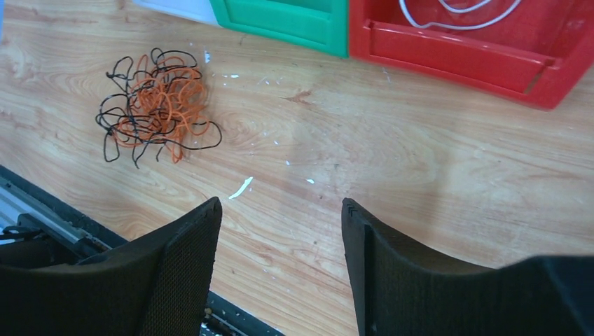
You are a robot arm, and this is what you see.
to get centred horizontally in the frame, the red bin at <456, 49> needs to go left.
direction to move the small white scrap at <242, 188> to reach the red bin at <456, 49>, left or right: right
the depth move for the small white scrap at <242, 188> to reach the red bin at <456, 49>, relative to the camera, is closer
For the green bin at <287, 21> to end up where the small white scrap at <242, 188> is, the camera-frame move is 4 centimeters to the left, 12 centimeters down and 7 centimeters forward.
